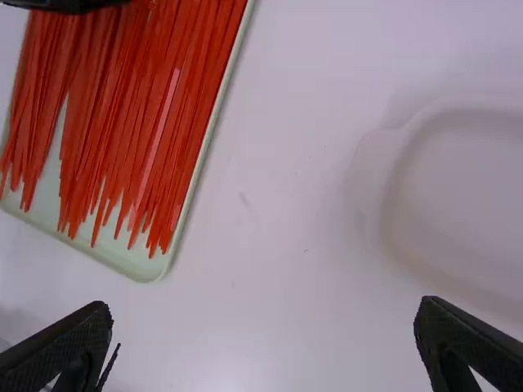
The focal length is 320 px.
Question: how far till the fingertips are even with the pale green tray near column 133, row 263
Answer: 20.8 cm.

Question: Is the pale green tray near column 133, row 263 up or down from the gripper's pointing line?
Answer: Down.

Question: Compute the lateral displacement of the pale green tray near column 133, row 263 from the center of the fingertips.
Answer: Left by 14.0 cm.

